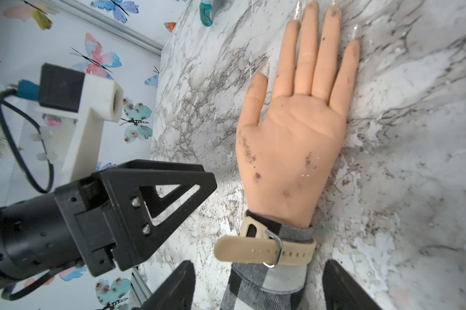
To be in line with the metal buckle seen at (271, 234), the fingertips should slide 1.2 centimetres right.
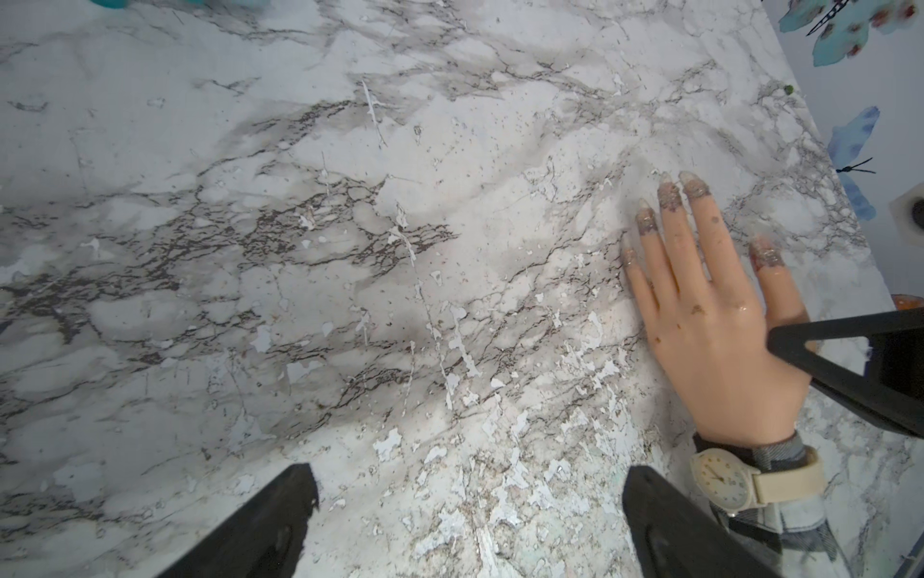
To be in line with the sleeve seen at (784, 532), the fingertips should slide 18.5 centimetres right.
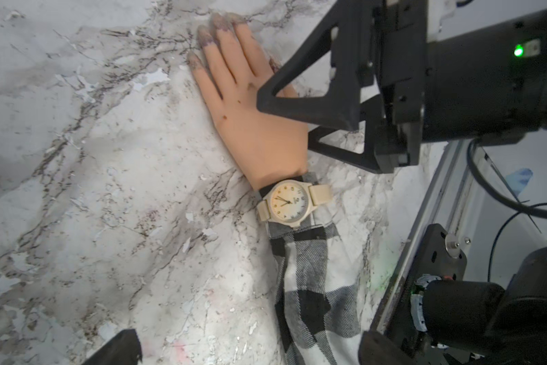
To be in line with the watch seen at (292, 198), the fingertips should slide 3.7 centimetres right.
